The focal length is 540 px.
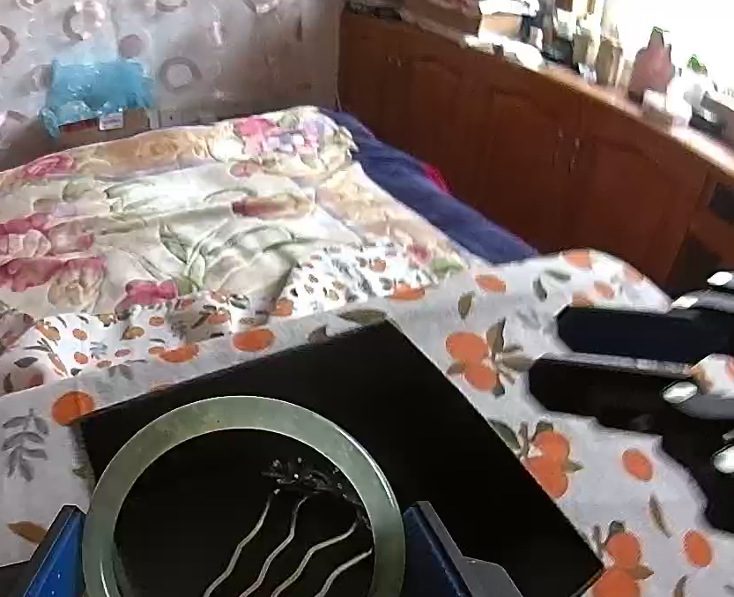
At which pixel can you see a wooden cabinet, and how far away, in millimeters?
(557,143), 1412 millimeters

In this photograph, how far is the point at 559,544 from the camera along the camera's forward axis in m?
0.155

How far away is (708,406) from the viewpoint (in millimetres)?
117

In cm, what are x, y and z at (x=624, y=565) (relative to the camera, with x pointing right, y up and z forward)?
(12.4, -11.2, 20.5)

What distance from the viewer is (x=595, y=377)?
0.475 ft

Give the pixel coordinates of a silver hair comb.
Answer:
(284, 583)

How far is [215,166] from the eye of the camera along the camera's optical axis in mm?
1139

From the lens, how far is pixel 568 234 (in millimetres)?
1469

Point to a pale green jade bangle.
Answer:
(107,583)

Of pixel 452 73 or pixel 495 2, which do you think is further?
pixel 452 73

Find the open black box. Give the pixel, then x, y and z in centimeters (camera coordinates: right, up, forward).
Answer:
(495,477), at (4.6, -6.0, 17.7)

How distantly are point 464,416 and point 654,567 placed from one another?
131 millimetres

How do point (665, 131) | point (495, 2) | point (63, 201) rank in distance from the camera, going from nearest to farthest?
point (63, 201) < point (665, 131) < point (495, 2)

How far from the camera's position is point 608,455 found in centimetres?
25.7

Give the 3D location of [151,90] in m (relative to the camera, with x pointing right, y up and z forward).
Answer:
(-0.713, 0.758, 1.709)

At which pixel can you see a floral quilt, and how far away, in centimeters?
[116, 242], 85.7 centimeters

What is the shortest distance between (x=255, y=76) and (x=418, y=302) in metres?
1.878

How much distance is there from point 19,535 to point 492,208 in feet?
5.465

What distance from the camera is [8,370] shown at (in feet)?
1.592

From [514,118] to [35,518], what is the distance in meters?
1.587

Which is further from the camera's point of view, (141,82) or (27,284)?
(141,82)

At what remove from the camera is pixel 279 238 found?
911mm
